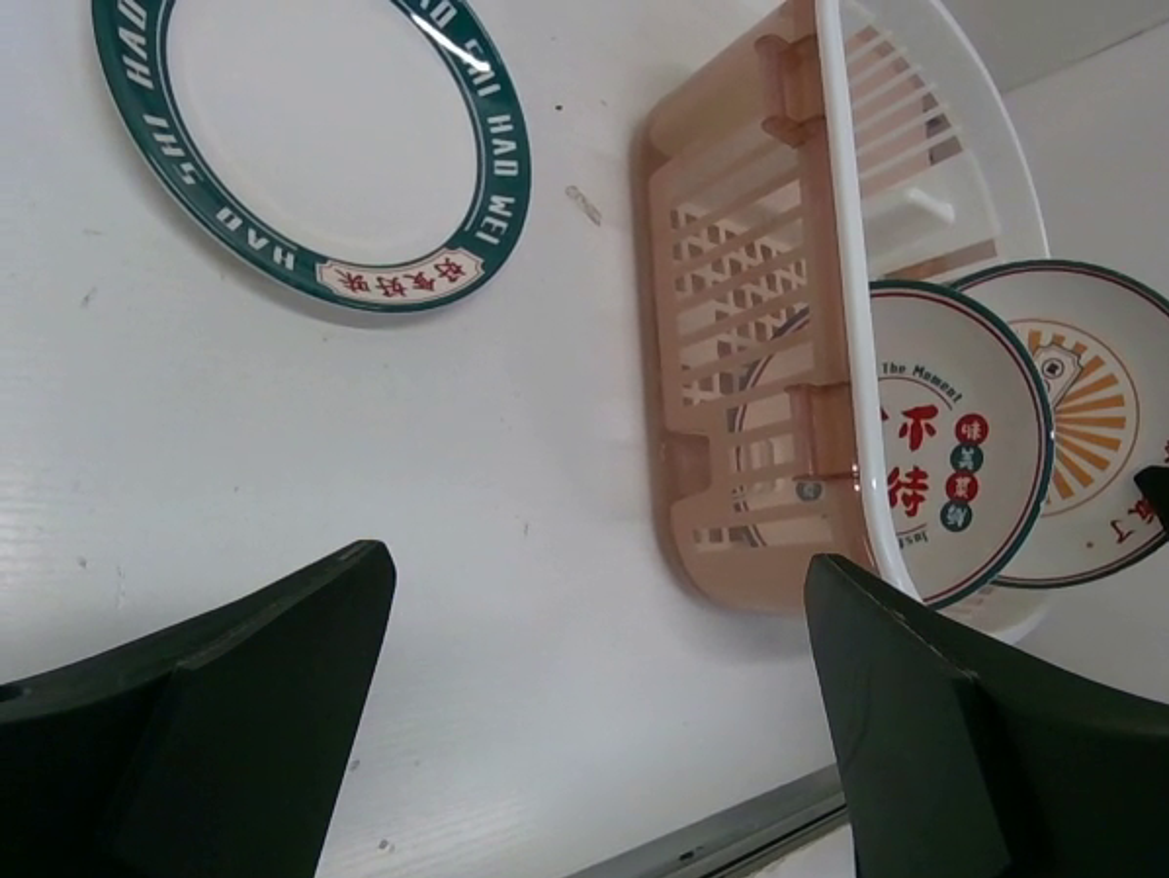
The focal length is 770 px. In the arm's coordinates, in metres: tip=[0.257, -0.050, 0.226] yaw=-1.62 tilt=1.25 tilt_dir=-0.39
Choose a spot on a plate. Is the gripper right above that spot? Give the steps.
Plate: at (1126, 366)
Spot straight below the gripper: (228, 603)
Error right in the picture ≈ 0.407 m
Error up in the picture ≈ 0.147 m
Picture right, in the arm's axes = (cos(yaw), sin(yaw)) = (cos(-1.62), sin(-1.62)) = (-0.049, -0.999)
Picture up, in the arm's axes = (-sin(yaw), cos(yaw)) = (0.999, -0.049)
Move = error right × picture right + error up × picture up = 0.407 × (-0.049, -0.999) + 0.147 × (0.999, -0.049) = (0.127, -0.414) m
New position = tip + move = (0.257, -0.050) + (0.127, -0.414) = (0.384, -0.464) m
Distance to move = √(0.127² + (-0.414)²) = 0.433 m
Lined up (within 0.02 m)? 0.433 ≥ 0.02, so no
